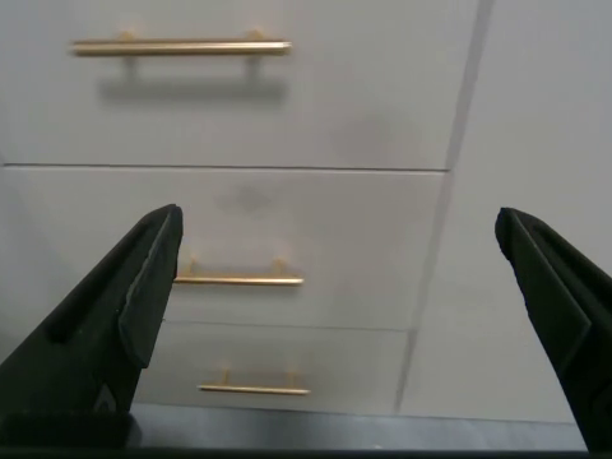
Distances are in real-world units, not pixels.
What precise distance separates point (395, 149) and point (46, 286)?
17.06 inches

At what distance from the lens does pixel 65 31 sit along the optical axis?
0.30 meters

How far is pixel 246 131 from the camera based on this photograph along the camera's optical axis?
1.148ft

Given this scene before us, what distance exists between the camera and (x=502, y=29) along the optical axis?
287 mm

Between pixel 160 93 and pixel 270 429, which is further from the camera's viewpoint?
pixel 270 429

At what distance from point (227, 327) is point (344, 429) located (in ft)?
1.07

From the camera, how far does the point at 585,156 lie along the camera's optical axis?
0.36 metres

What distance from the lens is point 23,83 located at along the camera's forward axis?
0.32 meters

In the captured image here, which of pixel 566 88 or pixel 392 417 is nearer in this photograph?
pixel 566 88

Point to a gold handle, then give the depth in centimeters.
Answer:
(180, 49), 27.5 centimeters

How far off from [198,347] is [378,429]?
0.35 m

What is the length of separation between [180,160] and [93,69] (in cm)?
9.5

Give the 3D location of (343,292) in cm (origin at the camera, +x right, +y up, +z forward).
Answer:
(4.4, -7.4, 49.1)

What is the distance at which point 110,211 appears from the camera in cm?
41.2

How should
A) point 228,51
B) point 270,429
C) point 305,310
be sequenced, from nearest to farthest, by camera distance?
1. point 228,51
2. point 305,310
3. point 270,429

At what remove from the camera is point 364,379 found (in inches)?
25.13

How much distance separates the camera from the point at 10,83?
1.064ft

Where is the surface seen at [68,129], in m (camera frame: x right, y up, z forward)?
(-0.200, 0.084, 0.351)
